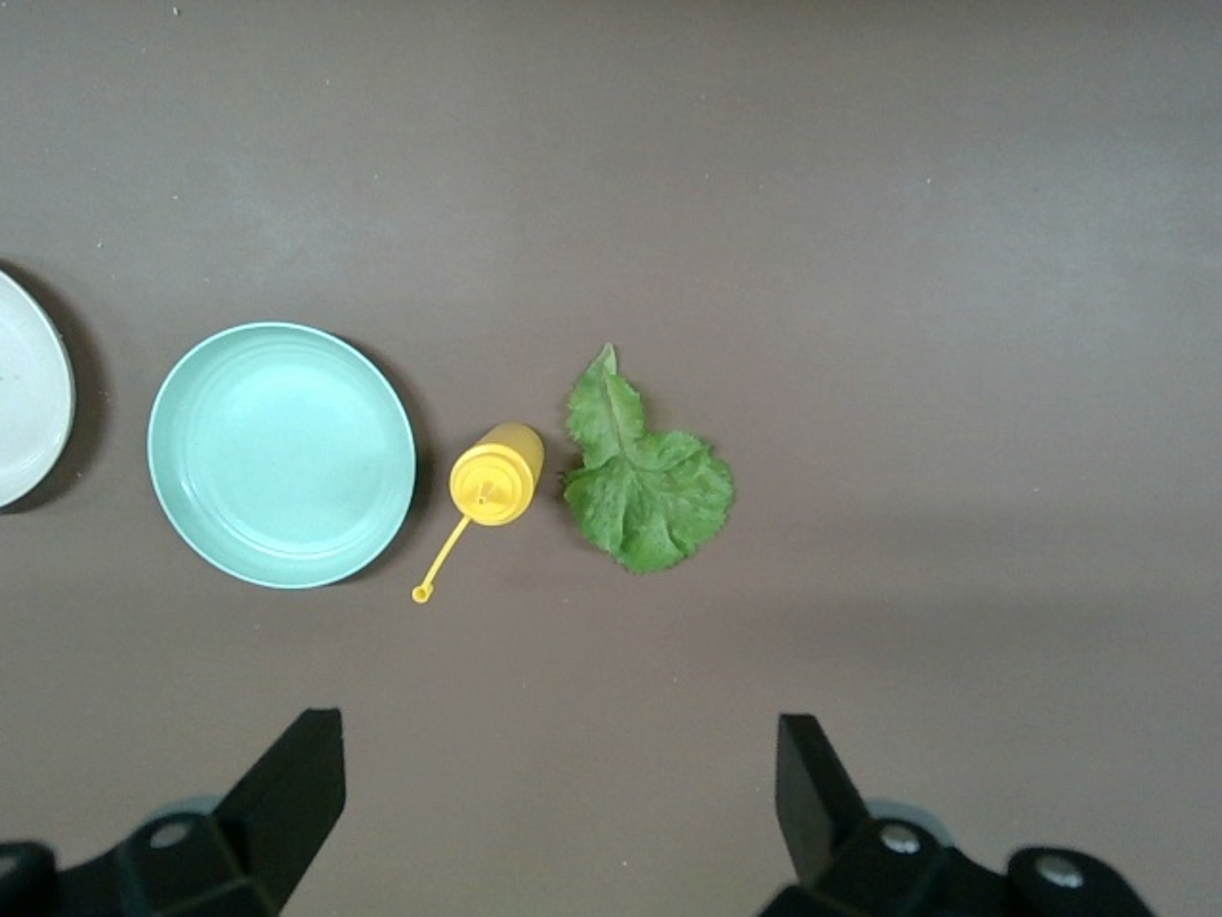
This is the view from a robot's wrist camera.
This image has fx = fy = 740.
need width of the mint-green plate
Measure in centimeters. Answer in JSON.
=> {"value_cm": 19.8}
So how far away from us is the yellow bottle in this picture? Measure in centimeters. Answer in JSON.
=> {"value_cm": 41.0}
Give me the direct distance from the leaf near (652, 495) to the mint-green plate near (281, 449). Measure in centimeters. Answer in JSON.
=> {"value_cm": 28.3}
